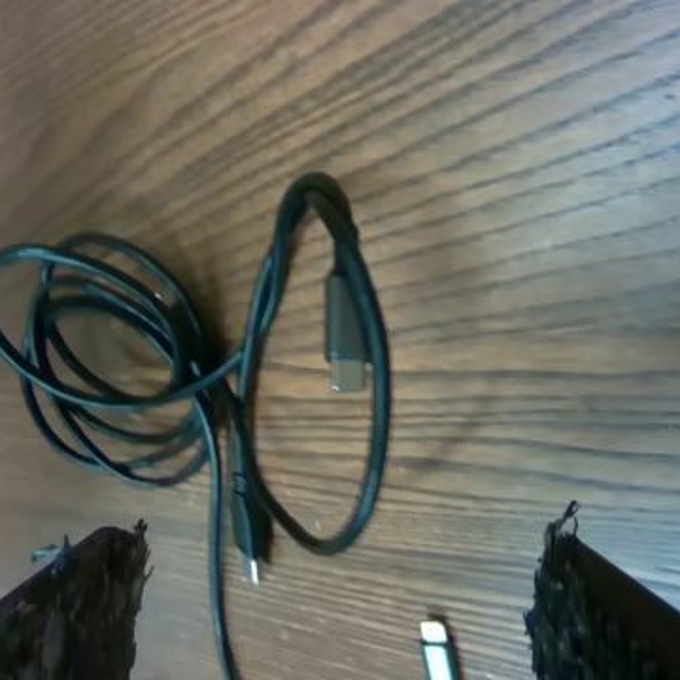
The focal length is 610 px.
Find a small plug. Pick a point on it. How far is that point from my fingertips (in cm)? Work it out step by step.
Where the fingertips would meet: pixel (344, 562), depth ≈ 9.5 cm
Small plug: pixel (344, 329), depth ≈ 14.4 cm
Forward = object depth - fingertip depth = 14.4 - 9.5 = 4.9 cm
Right of the fingertips ≈ 0.0 cm
Down from the fingertips ≈ -3.7 cm
Straight-line distance = sqrt(forward^2 + right^2 + down^2) = sqrt(4.9^2 + 0.0^2 + (-3.7)^2) = 6.1 cm
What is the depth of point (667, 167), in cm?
15.1
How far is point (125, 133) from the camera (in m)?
0.255
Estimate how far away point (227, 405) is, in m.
0.245
